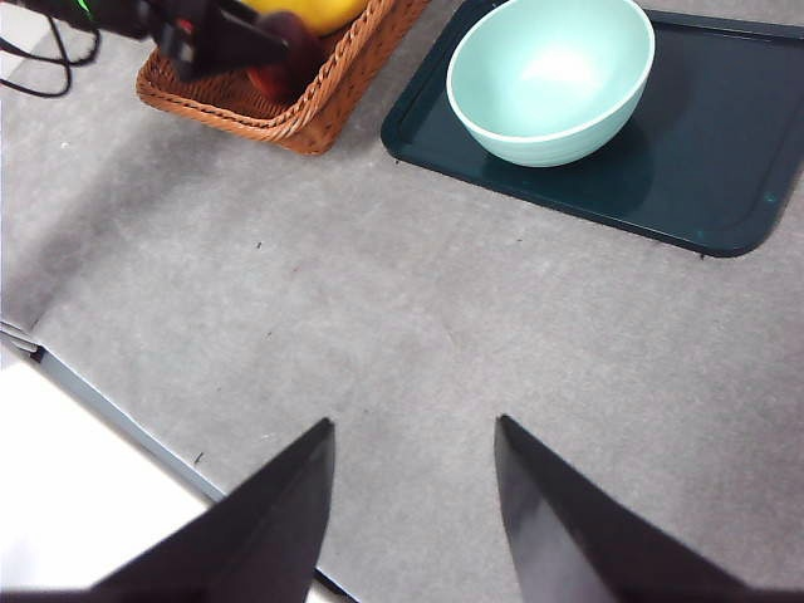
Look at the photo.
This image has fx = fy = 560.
Prompt: To spot the white ledge at (x=76, y=491) near the end of an edge-to-edge sweep of the photo, should the sweep begin at the left or right edge?
Response: Right

Prompt: If the white ledge at (x=76, y=491) rolls and bumps the plum at (x=283, y=76), does the plum at (x=283, y=76) get pushed left or right as the camera sees it?
Response: Right

